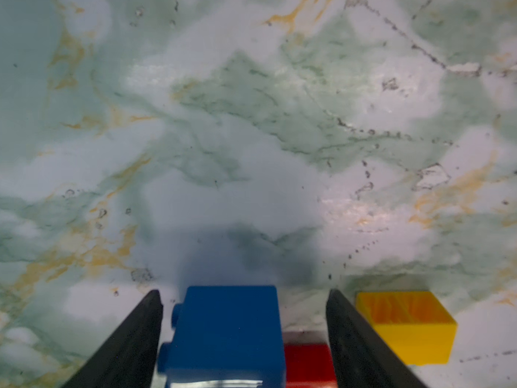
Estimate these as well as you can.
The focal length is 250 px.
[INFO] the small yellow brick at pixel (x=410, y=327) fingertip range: 6.5 centimetres
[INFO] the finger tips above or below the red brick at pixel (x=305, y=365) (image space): above
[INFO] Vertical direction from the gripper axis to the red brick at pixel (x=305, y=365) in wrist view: down
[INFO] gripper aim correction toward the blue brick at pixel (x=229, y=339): left: 0.4 centimetres and down: 0.4 centimetres
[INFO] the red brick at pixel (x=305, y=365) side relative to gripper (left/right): right
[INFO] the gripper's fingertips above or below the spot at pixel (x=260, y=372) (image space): above
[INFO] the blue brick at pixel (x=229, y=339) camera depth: 8.7 centimetres
